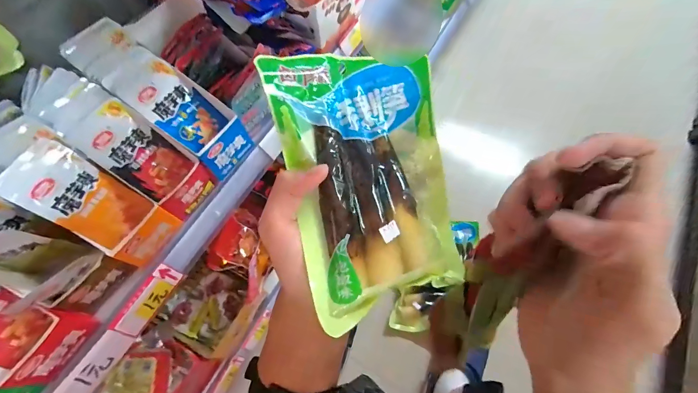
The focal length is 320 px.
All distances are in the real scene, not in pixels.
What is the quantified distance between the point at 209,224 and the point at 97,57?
0.780 ft

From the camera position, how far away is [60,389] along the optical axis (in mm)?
348

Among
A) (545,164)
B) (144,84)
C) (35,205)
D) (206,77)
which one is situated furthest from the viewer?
(206,77)

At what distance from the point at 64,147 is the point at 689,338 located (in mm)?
1219

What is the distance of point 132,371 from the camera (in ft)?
1.796

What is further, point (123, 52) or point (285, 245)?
point (123, 52)

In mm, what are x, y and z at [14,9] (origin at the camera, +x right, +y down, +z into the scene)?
(-409, -228, 390)

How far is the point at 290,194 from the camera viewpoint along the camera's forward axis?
0.221 m

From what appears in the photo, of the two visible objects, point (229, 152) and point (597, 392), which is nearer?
point (597, 392)

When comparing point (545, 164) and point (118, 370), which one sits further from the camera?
point (118, 370)

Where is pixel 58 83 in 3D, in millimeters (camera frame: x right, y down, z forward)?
(-314, -122, 344)

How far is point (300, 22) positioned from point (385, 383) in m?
0.820

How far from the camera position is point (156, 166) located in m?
0.396

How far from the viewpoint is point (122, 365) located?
543 mm

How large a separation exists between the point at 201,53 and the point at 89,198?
8.62 inches

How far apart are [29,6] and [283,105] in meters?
0.432

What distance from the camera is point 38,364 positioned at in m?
0.319

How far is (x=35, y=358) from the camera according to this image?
31.5 cm

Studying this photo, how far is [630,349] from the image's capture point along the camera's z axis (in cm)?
14.1

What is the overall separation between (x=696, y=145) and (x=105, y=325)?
1.649m

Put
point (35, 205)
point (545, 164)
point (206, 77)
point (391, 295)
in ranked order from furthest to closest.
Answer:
point (391, 295) → point (206, 77) → point (35, 205) → point (545, 164)

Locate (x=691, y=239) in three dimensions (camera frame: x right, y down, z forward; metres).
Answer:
(0.954, 0.119, 0.887)

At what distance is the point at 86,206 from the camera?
1.120 feet
